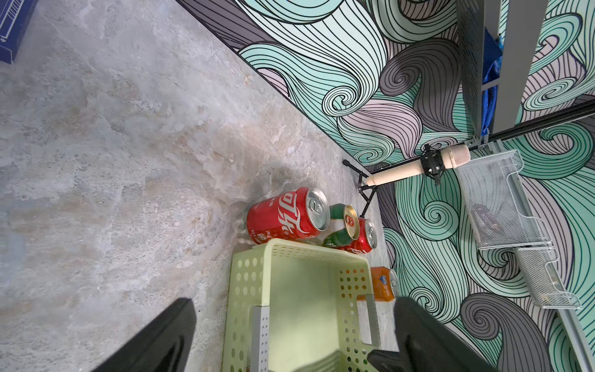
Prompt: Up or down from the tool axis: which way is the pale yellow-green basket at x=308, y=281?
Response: Down.

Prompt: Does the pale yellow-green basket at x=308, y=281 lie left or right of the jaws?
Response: Right.

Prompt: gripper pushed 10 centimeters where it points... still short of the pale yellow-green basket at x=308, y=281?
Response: yes

